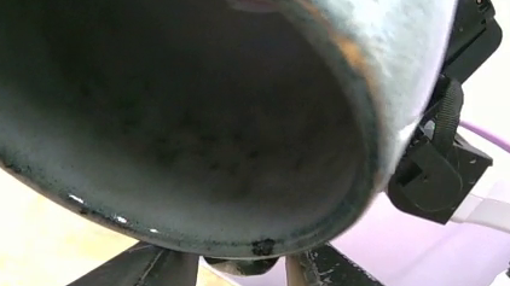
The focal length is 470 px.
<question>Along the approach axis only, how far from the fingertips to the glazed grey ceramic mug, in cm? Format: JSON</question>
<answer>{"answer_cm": 2.2}</answer>
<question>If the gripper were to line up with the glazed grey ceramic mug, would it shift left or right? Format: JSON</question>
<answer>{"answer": "left"}</answer>
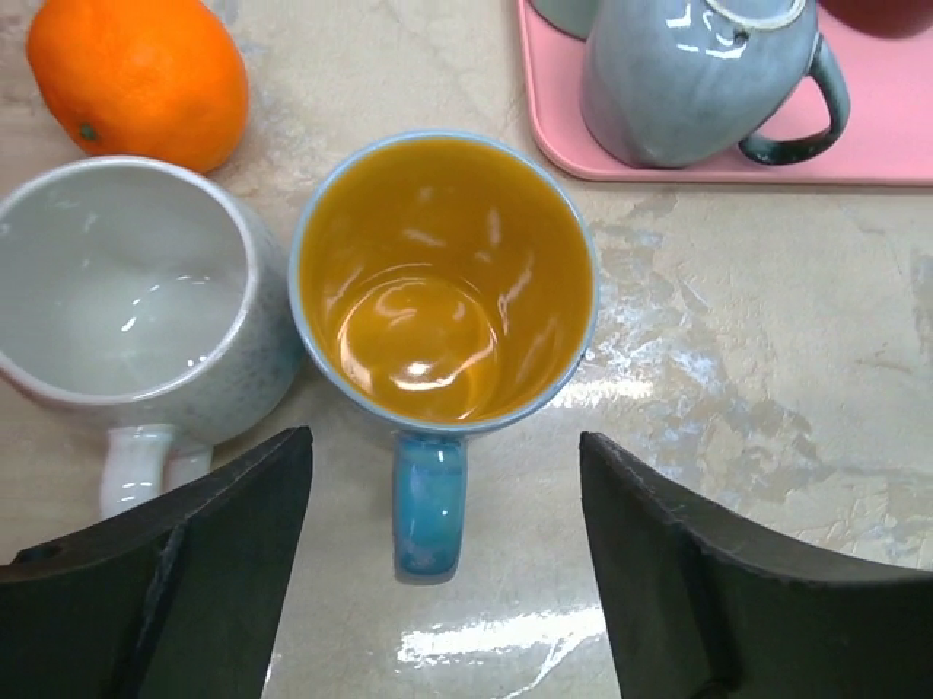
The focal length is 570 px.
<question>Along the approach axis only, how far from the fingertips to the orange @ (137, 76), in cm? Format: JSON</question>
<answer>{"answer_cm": 12.7}</answer>
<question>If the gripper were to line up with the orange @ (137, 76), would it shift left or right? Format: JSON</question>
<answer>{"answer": "left"}</answer>
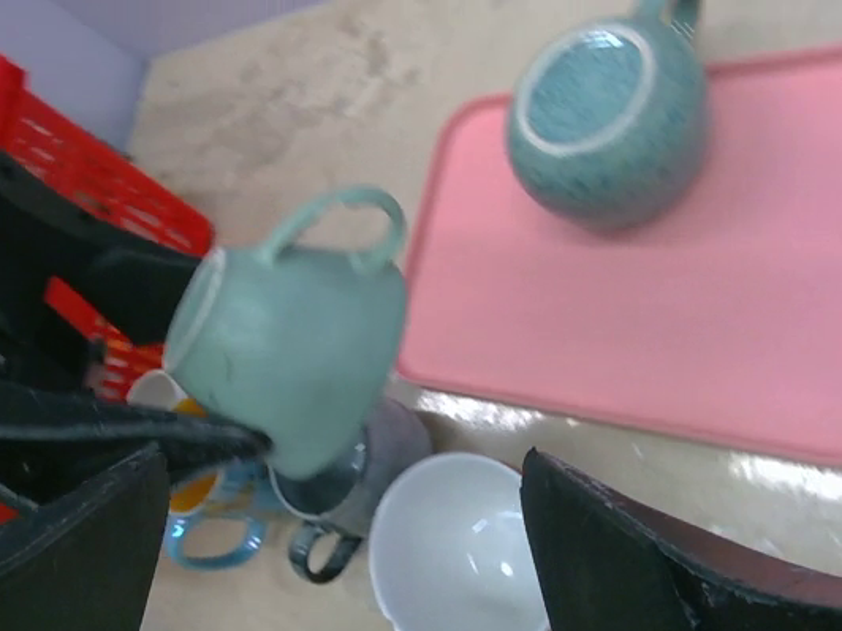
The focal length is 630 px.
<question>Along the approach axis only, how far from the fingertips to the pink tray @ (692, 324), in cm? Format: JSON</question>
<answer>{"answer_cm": 17.0}</answer>
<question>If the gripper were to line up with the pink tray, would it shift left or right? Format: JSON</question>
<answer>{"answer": "right"}</answer>
